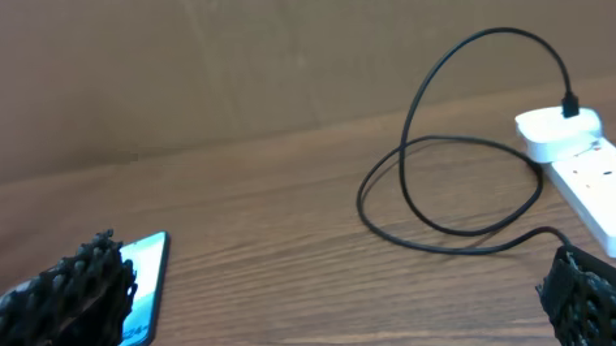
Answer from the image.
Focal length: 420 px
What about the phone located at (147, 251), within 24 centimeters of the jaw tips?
No.
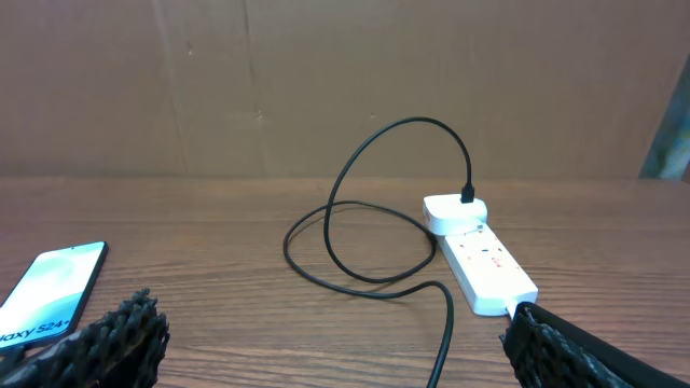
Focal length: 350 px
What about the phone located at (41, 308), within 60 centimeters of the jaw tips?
Yes.
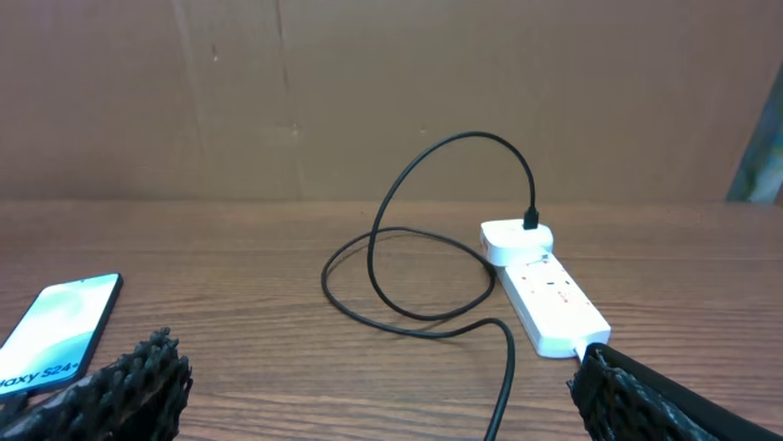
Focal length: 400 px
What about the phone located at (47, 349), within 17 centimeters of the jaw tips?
No.
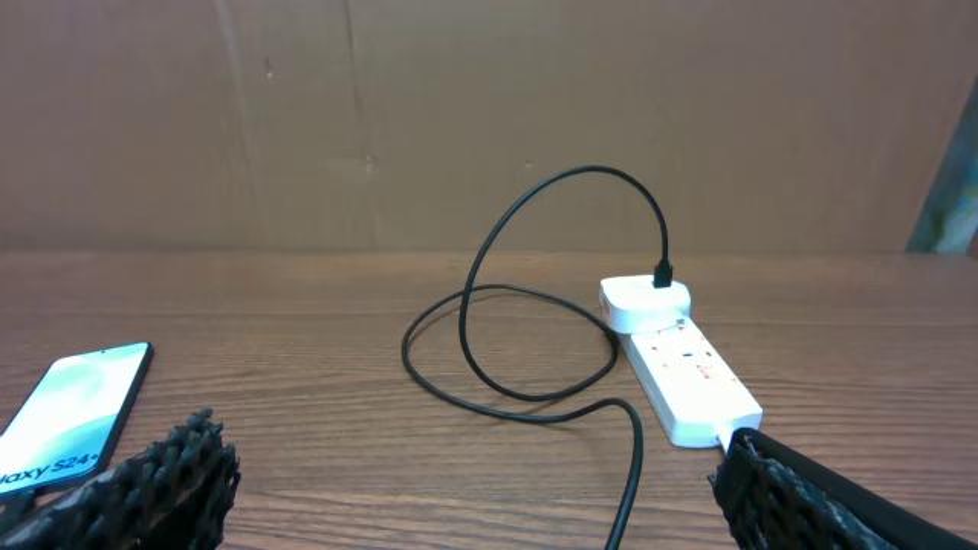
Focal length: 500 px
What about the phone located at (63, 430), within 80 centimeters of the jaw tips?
Yes.
